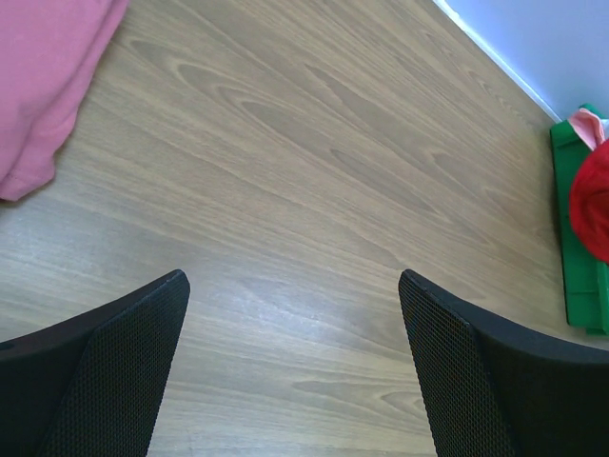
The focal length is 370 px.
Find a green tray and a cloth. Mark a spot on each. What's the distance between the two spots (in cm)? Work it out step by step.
Green tray: pixel (584, 273), depth ~ 55.6 cm
Cloth: pixel (588, 195), depth ~ 55.5 cm
Difference across the image ~ 11.8 cm
Depth difference = 55.6 - 55.5 = 0.1 cm
Total distance = sqrt(difference across the image**2 + depth difference**2) = sqrt(11.8**2 + 0.1**2) = 11.8 cm
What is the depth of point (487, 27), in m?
0.564
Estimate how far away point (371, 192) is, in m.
0.384
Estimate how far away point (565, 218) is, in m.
0.598
